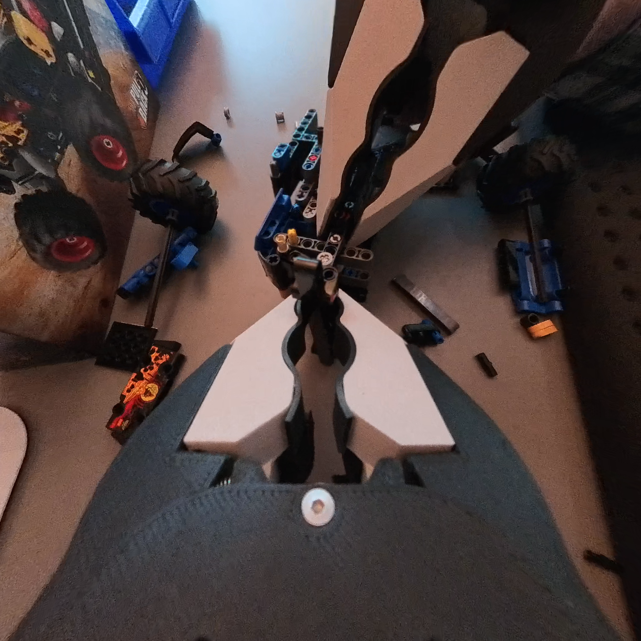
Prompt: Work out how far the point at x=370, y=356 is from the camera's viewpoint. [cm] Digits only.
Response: 8.9

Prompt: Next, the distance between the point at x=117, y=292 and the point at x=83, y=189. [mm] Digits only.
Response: 69

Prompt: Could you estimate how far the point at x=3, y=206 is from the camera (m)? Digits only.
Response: 0.131

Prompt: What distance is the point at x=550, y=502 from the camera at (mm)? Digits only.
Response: 150

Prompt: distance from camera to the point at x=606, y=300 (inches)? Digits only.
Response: 6.6

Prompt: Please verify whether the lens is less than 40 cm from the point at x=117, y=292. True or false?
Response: true

